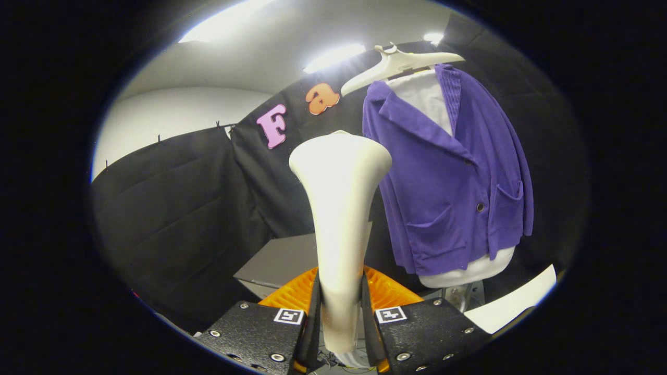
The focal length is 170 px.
Question: Could you tell me how far apart the spot at pixel (353, 189) and the spot at pixel (209, 121) really are?
Answer: Around 1923 mm

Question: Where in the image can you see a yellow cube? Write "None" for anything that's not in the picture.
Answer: None

Question: Which lies at a shorter distance from the camera: the spot at pixel (261, 228) or the steamer handle? Write "None" for anything that's not in the picture.
Answer: The steamer handle

Question: how far away is the spot at pixel (299, 228) from the camera in this shot
Answer: Around 1185 mm

